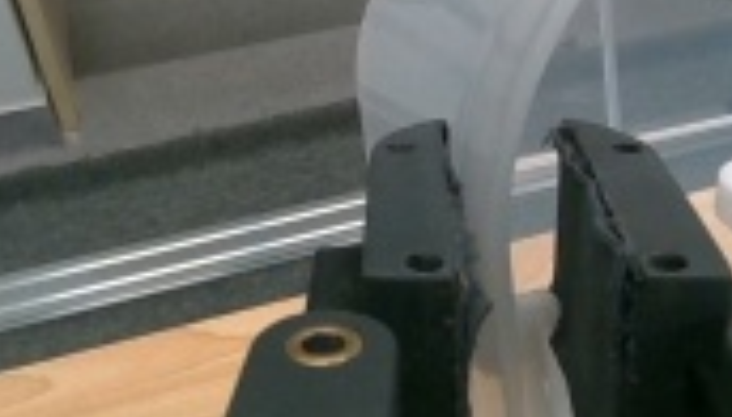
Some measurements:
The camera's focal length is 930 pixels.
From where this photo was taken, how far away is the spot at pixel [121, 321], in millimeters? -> 1198
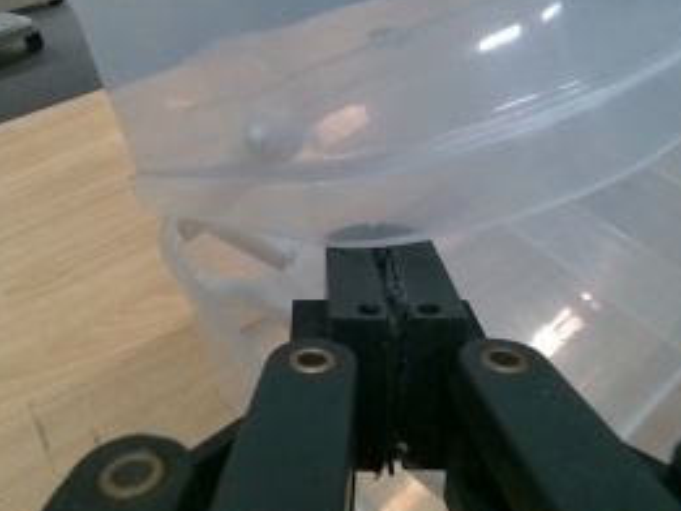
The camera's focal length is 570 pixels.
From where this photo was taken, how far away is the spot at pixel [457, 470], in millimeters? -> 77
